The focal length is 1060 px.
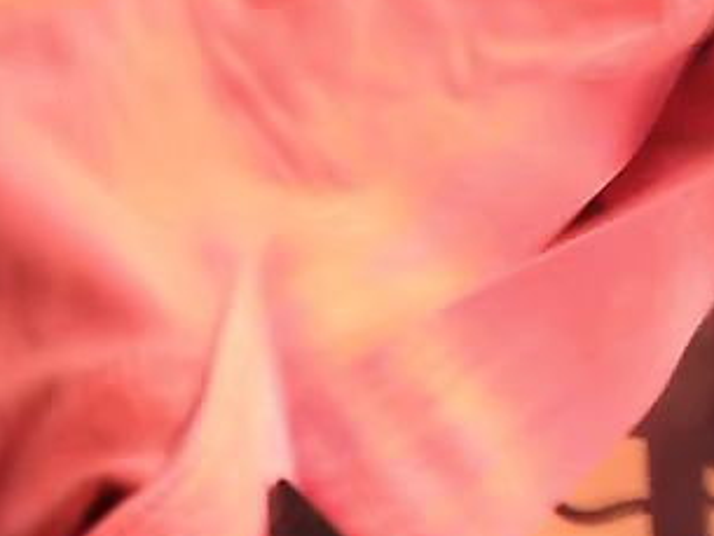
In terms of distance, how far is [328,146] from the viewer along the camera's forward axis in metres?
0.301

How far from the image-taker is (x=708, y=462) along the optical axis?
0.303 metres

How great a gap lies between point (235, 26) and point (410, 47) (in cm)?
5.3

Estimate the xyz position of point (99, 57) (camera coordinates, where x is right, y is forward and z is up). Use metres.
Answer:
(-0.074, 0.299, 0.061)

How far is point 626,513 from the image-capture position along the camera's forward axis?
0.930ft

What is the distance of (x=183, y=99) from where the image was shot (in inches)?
11.78

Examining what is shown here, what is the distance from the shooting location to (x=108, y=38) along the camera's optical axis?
0.305 m

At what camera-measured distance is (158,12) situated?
1.037ft

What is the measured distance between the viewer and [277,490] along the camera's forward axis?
126 mm

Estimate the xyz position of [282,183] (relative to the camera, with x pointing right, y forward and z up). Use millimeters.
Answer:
(-21, 291, 23)

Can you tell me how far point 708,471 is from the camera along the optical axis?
0.990 feet
